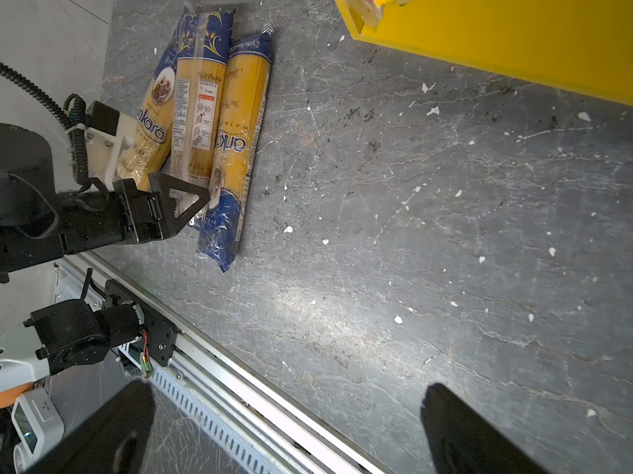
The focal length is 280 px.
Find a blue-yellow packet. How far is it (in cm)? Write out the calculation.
Pixel: (242, 104)
Edges: (215, 146), (254, 152)
Apparent size = √((254 − 215)² + (152 − 146)²) = 39 px
Real size ≈ 5.3 cm
Distance from the camera = focal length × real size / apparent size = 280 × 5.3 / 39 = 38.1 cm
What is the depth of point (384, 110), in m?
0.302
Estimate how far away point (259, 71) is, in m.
0.350
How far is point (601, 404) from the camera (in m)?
0.228
